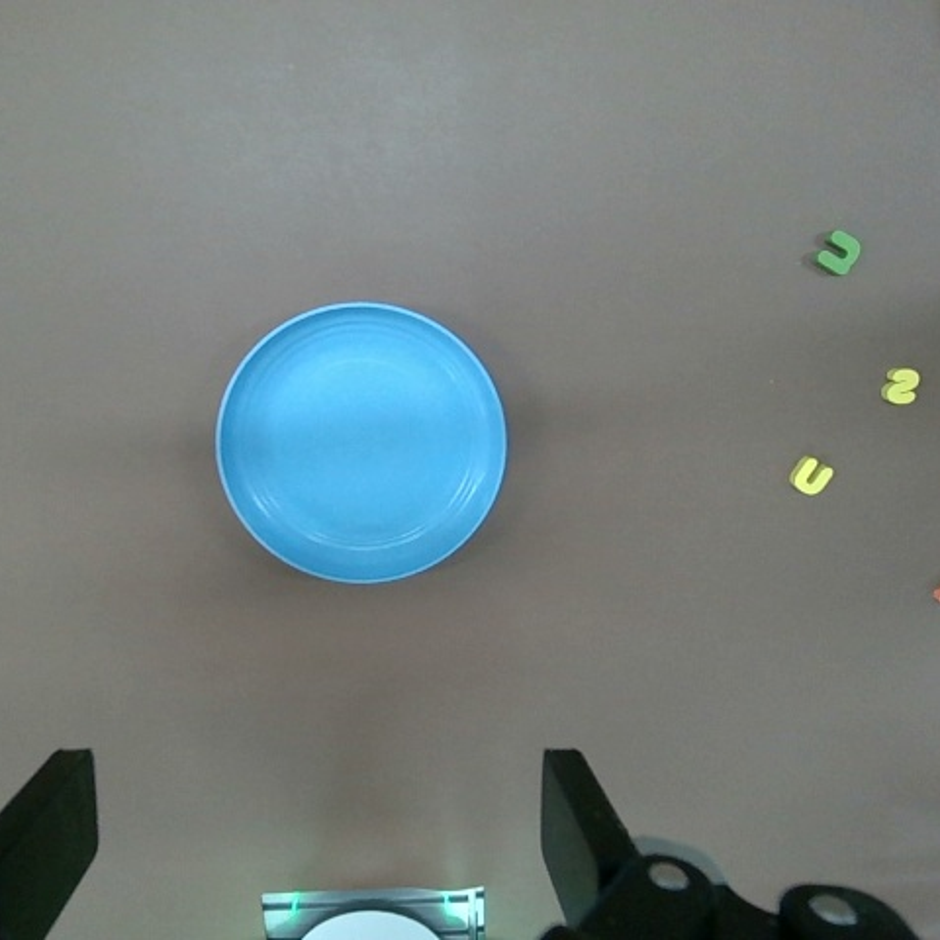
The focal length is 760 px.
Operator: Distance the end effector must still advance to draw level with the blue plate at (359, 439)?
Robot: 37.5 centimeters
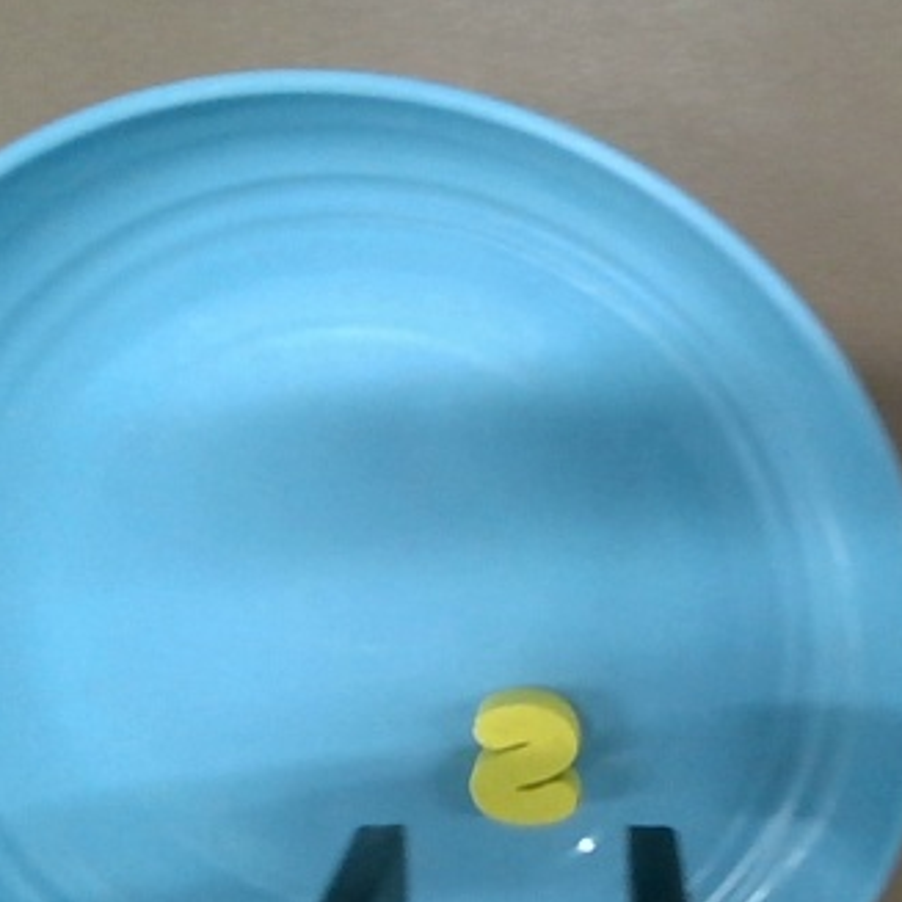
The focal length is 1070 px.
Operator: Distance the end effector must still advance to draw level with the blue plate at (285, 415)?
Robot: 2.7 centimeters
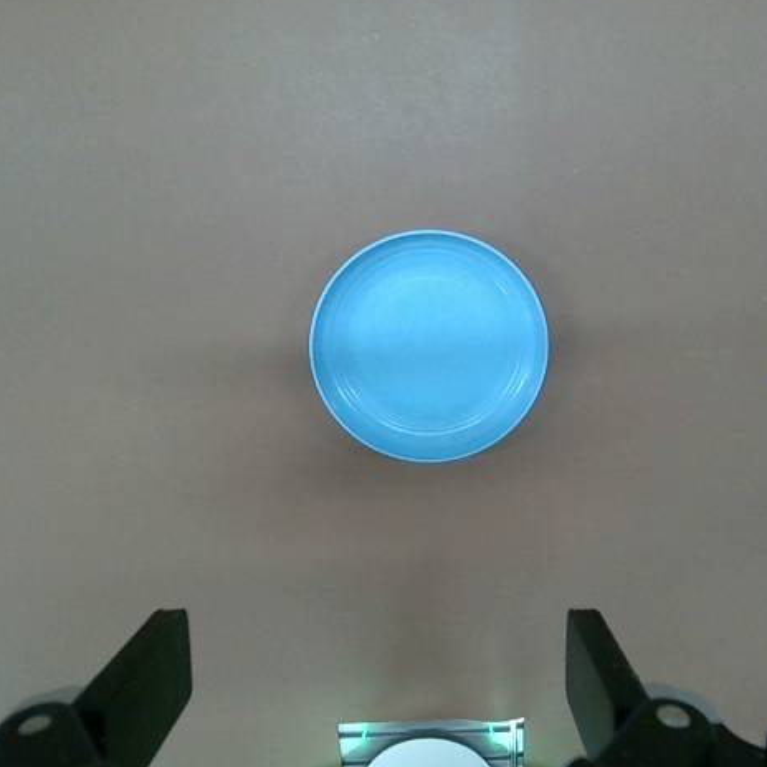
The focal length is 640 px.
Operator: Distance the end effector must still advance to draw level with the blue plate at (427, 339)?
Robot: 38.8 centimeters
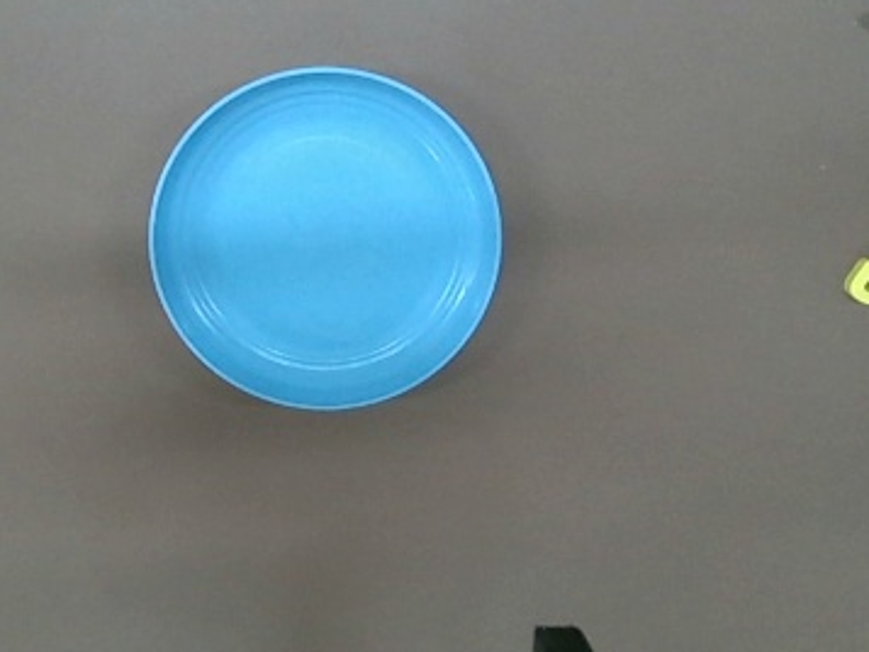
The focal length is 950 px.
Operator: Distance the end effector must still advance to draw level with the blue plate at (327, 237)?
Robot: 38.8 centimeters
